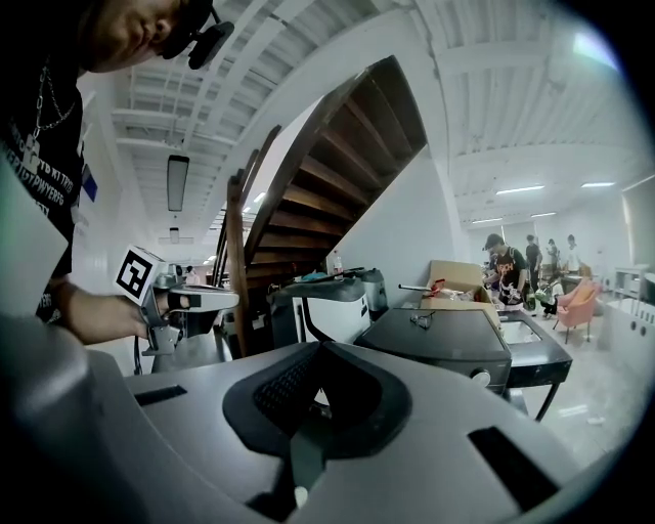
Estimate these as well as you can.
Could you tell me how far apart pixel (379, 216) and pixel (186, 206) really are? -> Roughly 3.23 metres in a straight line.
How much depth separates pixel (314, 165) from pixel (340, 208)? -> By about 0.65 metres.
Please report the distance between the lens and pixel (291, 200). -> Roughly 1.25 metres.
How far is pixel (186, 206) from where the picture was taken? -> It's 2.12 metres away.
